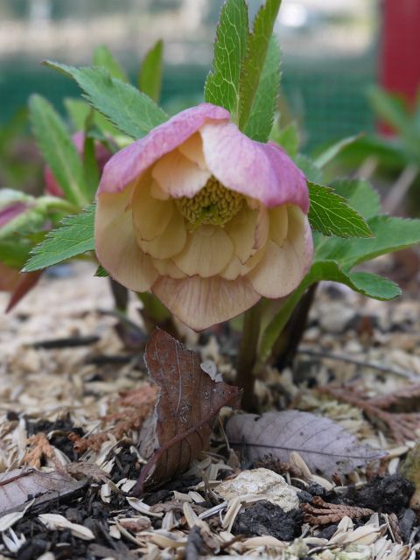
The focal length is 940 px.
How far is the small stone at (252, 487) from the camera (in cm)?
24.8
